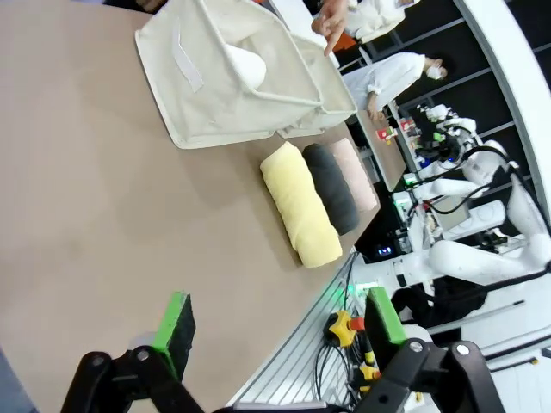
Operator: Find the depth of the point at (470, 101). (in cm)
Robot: Depth: 327.7 cm.
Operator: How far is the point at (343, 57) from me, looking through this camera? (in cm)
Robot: About 372.3 cm.
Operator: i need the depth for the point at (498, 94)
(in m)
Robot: Estimated at 3.051 m.
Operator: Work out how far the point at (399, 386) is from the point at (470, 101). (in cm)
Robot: Just about 430.2 cm.
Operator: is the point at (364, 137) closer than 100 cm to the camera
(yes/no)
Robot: no
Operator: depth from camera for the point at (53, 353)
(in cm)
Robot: 20.3 cm.
